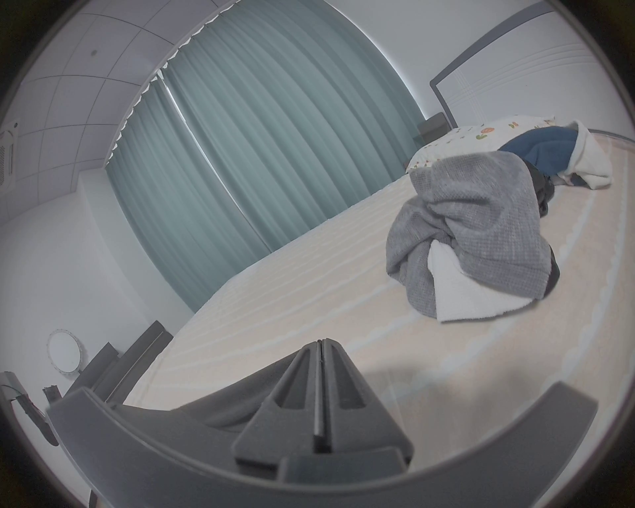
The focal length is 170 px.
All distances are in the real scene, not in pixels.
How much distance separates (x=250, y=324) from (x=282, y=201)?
111.3cm

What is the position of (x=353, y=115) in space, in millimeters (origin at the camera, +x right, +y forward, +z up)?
(266, 1043, 1032)

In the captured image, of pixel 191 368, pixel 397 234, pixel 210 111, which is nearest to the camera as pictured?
pixel 397 234

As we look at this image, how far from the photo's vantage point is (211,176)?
4.179ft

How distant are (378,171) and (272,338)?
52.49 inches

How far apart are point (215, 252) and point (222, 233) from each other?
241 millimetres

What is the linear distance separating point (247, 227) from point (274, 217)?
28.0 centimetres

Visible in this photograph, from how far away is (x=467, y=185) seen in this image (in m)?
0.137

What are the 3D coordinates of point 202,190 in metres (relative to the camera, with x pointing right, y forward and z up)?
(-1.054, 1.329, 0.592)

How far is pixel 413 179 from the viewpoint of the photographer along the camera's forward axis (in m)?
0.213

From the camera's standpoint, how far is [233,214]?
140.9cm

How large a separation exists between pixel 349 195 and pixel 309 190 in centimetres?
31.9

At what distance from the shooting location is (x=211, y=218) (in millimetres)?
1438

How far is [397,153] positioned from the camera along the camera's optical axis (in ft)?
3.829

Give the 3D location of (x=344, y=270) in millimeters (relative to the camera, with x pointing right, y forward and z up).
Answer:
(61, 381, -35)

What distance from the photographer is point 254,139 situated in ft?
3.734

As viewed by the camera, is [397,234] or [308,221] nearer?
[397,234]

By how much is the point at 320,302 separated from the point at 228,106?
1.657m

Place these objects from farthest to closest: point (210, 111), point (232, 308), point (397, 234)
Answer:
point (210, 111) > point (232, 308) > point (397, 234)

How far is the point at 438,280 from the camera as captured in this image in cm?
15.6

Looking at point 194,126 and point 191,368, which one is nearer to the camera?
point 191,368

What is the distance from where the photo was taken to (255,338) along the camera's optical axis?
34.1 centimetres
